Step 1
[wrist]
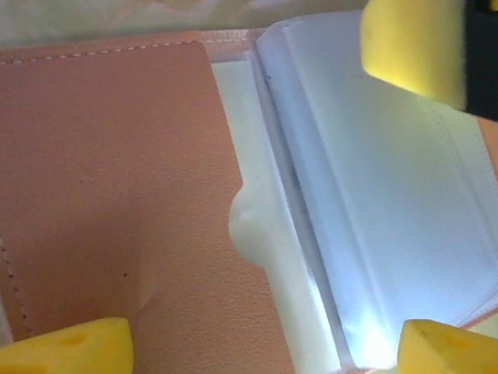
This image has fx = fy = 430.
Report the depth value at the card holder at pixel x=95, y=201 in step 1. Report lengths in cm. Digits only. 10.2
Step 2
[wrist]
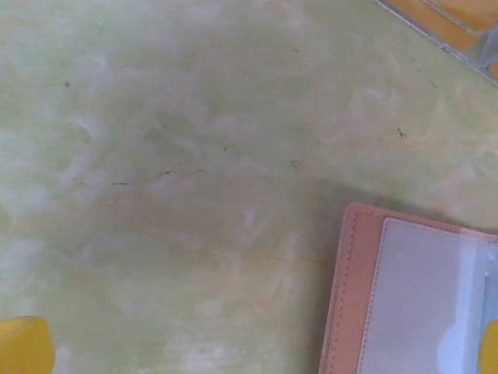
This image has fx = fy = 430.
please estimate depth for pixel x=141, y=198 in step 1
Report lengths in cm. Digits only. 10.6
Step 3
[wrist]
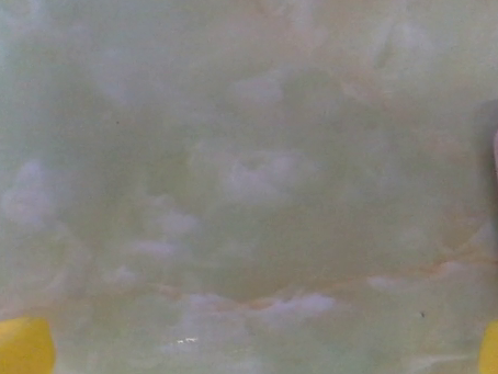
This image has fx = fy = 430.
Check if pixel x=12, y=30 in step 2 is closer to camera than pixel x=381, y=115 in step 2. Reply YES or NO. YES
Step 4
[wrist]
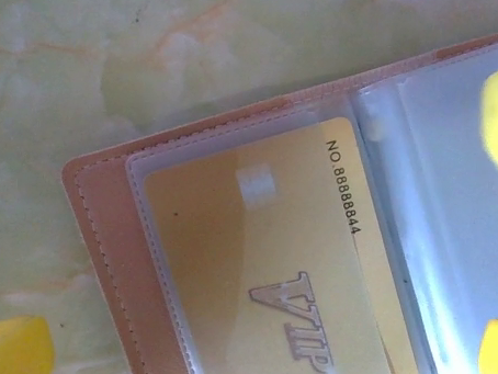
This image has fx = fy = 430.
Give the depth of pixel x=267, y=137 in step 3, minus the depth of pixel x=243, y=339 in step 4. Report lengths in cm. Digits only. -2.0
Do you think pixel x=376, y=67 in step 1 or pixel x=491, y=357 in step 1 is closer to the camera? pixel x=491, y=357 in step 1
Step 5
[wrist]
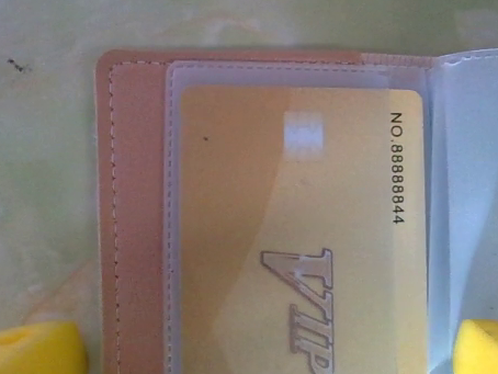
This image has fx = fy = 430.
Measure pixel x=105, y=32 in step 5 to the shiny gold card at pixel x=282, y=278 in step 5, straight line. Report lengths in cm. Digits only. 6.9
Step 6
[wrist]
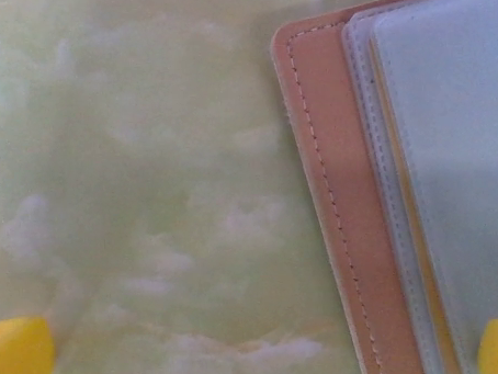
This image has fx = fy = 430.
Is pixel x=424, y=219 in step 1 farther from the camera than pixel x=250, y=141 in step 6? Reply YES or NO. YES
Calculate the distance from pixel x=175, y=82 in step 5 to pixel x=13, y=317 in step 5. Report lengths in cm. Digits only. 6.2
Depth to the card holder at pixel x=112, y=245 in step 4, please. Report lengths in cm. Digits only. 11.1
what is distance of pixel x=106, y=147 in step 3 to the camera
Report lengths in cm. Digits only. 9.2
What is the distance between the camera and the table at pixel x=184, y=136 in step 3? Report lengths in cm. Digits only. 9.1
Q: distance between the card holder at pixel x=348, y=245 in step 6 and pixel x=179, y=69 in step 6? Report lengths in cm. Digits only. 5.6
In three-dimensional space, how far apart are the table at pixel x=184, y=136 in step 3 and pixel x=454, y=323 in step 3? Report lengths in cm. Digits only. 7.3
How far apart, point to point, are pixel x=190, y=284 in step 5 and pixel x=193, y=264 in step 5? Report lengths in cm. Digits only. 0.5
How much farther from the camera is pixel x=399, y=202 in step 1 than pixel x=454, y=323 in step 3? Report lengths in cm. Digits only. 2.5
